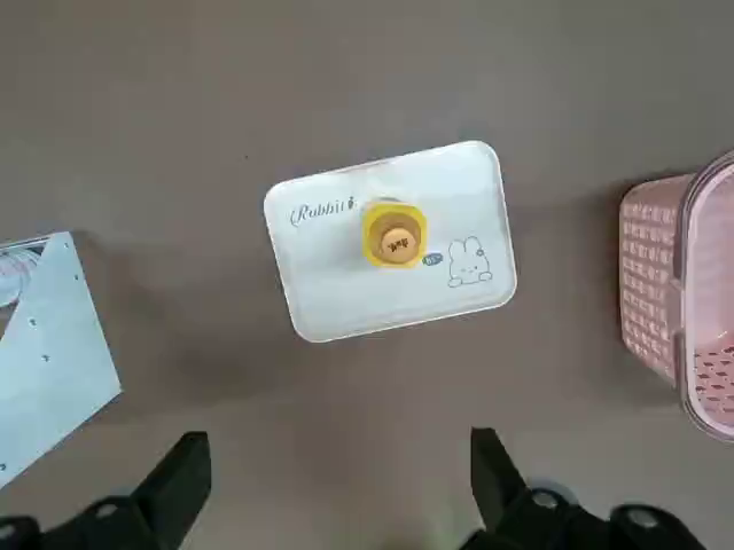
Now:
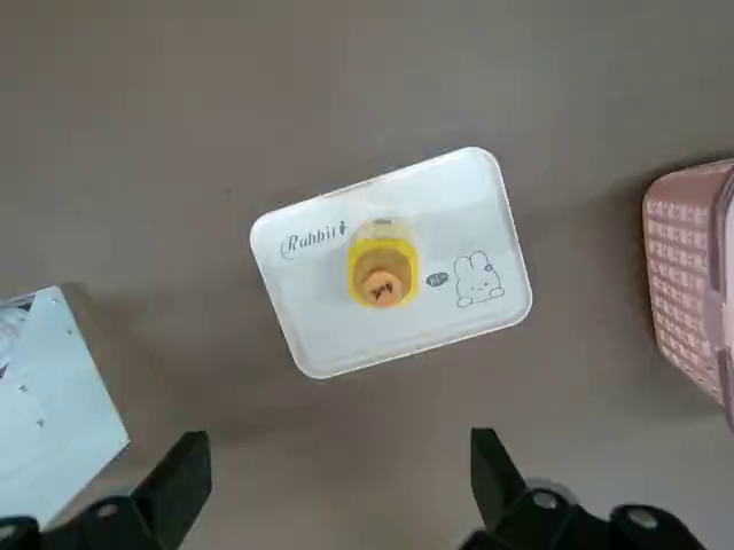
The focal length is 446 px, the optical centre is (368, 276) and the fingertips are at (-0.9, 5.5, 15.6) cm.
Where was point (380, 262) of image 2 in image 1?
[397, 222]
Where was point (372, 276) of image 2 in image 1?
[390, 232]
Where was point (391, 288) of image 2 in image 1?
[406, 244]
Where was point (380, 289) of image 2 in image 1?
[396, 244]
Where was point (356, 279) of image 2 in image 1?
[370, 239]
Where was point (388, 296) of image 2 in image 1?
[403, 251]
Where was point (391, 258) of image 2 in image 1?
[407, 220]
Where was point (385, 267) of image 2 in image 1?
[402, 226]
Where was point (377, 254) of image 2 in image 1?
[394, 216]
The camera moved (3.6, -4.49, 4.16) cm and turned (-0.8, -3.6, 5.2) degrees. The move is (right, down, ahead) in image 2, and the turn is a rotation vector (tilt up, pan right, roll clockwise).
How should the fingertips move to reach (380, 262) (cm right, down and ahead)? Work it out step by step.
Match in image 1: (397, 222)
Lens distortion: small
Corrected for the turn = (397, 222) rotated by (0.8, 3.6, -5.2) degrees = (420, 212)
Shift in y = 212 − 262 = -50 px
Pixels from centre = 212 − 276 = -64 px
Depth = (focal length × move down − pixels from centre × move ahead) / shift = (446 × (-4.49) − (-64) × 4.16) / (-50) = (-2002.54 − (-266.24)) / (-50) = -1736.3 / (-50) = 34.7 cm
Right of the camera = (x − centre x) × depth / focal length = (380 − 368) × 34.7 / 446 = 0.9 cm
Down from the camera = (y − centre y) × depth / focal length = (262 − 276) × 34.7 / 446 = -1.1 cm
From the fingertips = (right, down, depth) − fingertips = (0.9, -1.1, 34.7) − (-0.9, 5.5, 15.6) = (1.8, -6.6, 19.1) cm
Would the fingertips close on that exact spot? no
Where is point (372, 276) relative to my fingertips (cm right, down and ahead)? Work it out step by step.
Match in image 1: (390, 232)
Lens distortion: small
Corrected for the turn = (390, 232) rotated by (0.8, 3.6, -5.2) degrees = (414, 222)
Shift in y = 222 − 276 = -54 px
Pixels from centre = 222 − 276 = -54 px
Depth = (focal length × move down − pixels from centre × move ahead) / shift = (446 × (-4.49) − (-54) × 4.16) / (-54) = (-2002.54 − (-224.64)) / (-54) = -1777.9 / (-54) = 32.9 cm
Right of the camera = (x − centre x) × depth / focal length = (372 − 368) × 32.9 / 446 = 0.3 cm
Down from the camera = (y − centre y) × depth / focal length = (276 − 276) × 32.9 / 446 = 0.0 cm
From the fingertips = (right, down, depth) − fingertips = (0.3, 0.0, 32.9) − (-0.9, 5.5, 15.6) = (1.2, -5.5, 17.3) cm
Would the fingertips close on that exact spot? no
